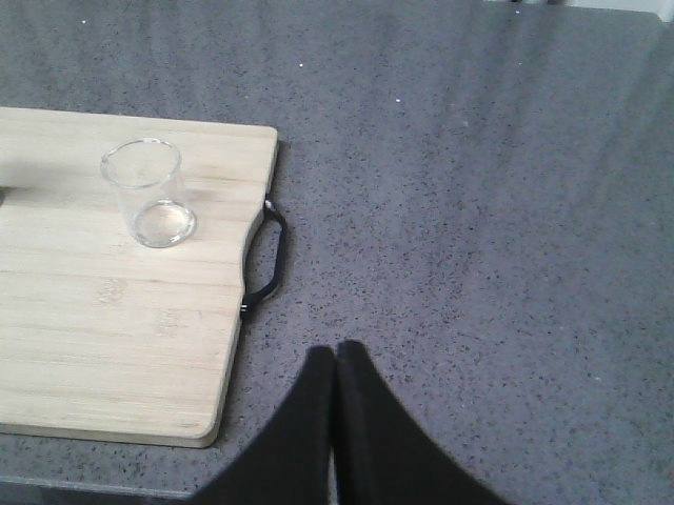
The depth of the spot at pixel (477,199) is 438 mm.
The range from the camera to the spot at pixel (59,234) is 372 mm.
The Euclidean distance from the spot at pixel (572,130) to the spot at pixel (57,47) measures 548 mm.
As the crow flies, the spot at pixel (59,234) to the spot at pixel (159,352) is 132 mm.
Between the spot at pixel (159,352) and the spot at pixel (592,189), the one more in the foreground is the spot at pixel (159,352).
